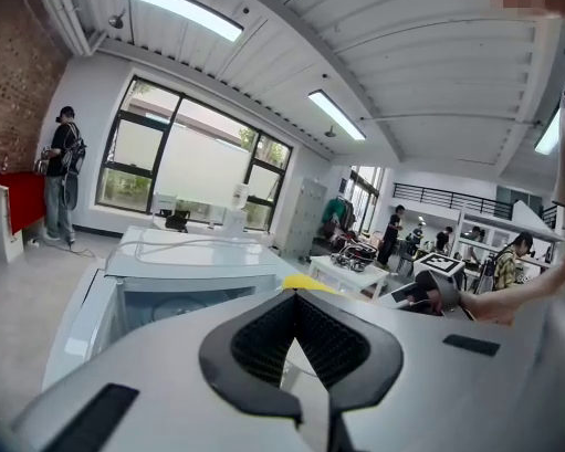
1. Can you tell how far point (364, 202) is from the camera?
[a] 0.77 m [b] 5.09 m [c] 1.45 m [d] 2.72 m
b
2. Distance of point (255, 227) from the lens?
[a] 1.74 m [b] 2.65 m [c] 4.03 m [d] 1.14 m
c
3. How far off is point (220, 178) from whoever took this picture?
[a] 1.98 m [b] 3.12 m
b
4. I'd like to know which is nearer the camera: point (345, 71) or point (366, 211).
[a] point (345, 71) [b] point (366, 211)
a
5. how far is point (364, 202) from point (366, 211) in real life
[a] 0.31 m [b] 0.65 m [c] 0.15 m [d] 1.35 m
a
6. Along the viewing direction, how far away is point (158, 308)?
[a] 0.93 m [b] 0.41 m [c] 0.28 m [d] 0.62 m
b
